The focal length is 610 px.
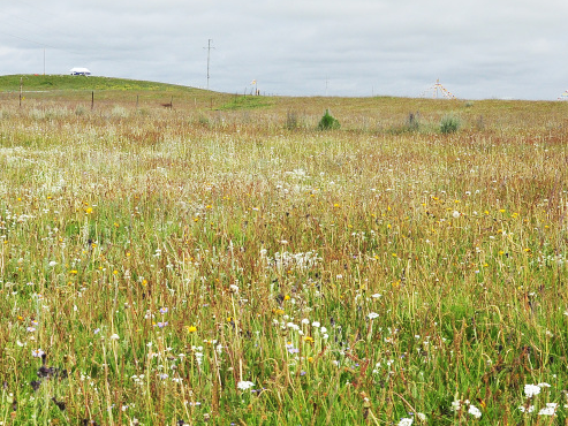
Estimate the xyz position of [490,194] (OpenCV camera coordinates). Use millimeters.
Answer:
(2699, -272, 8537)

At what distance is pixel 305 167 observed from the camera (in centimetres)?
1208

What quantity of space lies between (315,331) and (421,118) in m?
25.5

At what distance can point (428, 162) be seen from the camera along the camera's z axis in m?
12.8

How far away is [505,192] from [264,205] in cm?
360

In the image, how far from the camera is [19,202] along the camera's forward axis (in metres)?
7.42

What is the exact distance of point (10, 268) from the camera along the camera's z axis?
5156 mm

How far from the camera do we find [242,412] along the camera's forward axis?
2.79m

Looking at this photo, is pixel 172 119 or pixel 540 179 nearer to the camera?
pixel 540 179

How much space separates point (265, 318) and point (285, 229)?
269 centimetres

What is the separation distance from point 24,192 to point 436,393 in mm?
6678

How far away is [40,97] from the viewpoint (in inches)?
2380

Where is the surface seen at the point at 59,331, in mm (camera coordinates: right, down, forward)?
(-1345, 705, 3591)

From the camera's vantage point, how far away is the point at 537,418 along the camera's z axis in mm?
2852

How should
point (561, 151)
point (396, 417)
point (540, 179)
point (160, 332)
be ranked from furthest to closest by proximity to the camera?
point (561, 151)
point (540, 179)
point (160, 332)
point (396, 417)

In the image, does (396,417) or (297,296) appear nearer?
(396,417)

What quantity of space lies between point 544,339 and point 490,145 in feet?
46.0

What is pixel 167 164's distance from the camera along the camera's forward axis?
38.1 feet

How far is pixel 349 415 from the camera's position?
2.81 m

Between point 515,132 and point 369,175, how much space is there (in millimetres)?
13843

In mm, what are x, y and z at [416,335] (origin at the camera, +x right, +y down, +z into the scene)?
(695, 650, 3453)

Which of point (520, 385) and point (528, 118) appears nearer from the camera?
point (520, 385)

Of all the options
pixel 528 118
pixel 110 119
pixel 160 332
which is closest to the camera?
pixel 160 332
